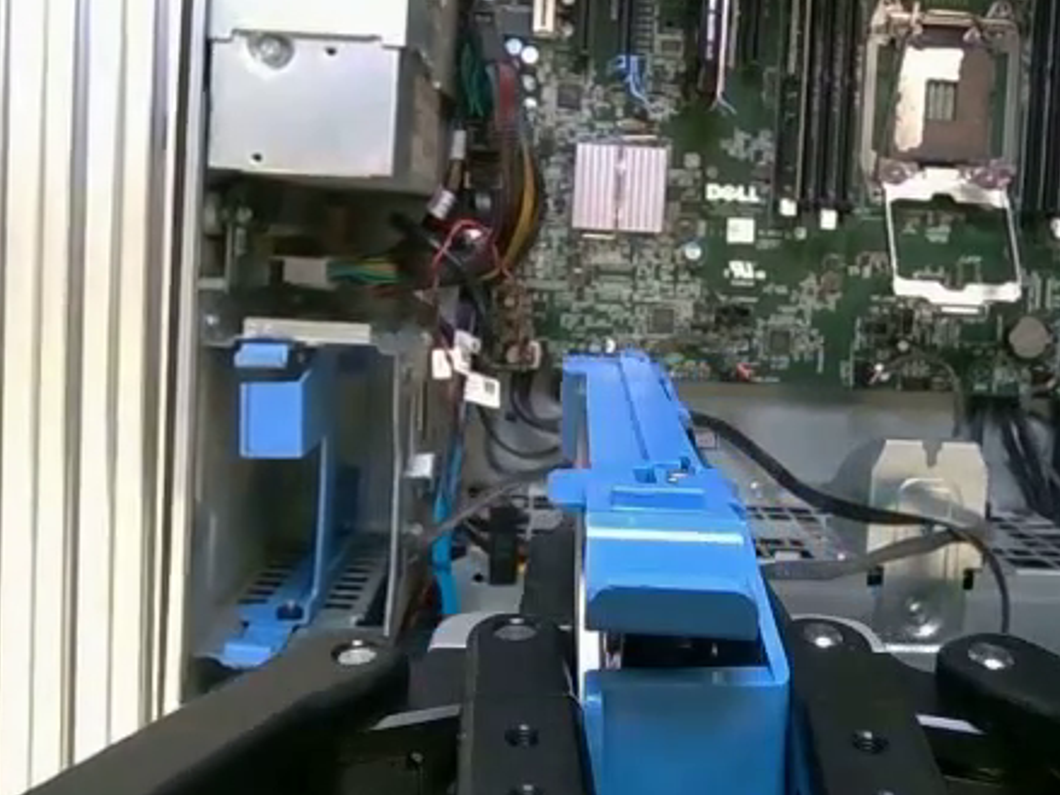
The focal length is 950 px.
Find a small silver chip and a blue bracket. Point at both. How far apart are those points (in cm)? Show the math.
Small silver chip: pixel (619, 180), depth ≈ 45.6 cm
Blue bracket: pixel (689, 743), depth ≈ 9.5 cm
Difference across the image ≈ 9.3 cm
Depth difference = 45.6 - 9.5 = 36.1 cm
Straight-line distance = √(difference across the image² + depth difference²) = √(9.3² + 36.1²) = 37.3 cm
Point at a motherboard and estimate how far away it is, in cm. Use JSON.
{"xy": [812, 25], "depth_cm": 45.7}
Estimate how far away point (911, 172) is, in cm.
46.2
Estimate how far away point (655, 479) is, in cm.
12.9
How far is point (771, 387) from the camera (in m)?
0.477
